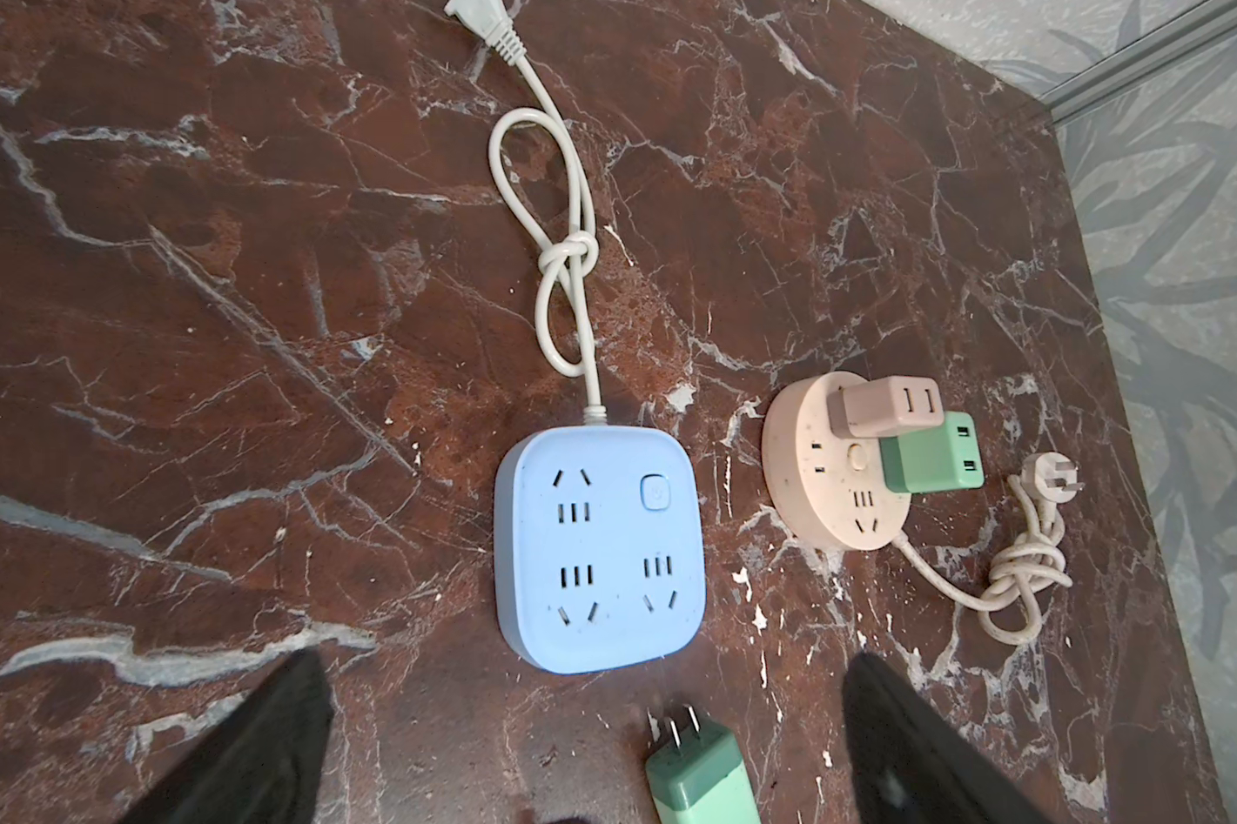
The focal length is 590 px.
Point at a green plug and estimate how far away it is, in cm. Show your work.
Pixel: (698, 773)
Opposite edges: (657, 809), (749, 778)
Apparent size = √((749 - 657)² + (809 - 778)²) = 97 px
Actual size ≈ 4.5 cm
Distance from the camera = focal length · actual size / apparent size = 590 · 4.5 / 97 = 27.4 cm
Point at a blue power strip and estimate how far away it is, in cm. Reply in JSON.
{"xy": [600, 573], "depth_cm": 25.9}
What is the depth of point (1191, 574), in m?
0.585
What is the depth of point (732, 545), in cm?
33.3
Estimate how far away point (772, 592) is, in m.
0.339
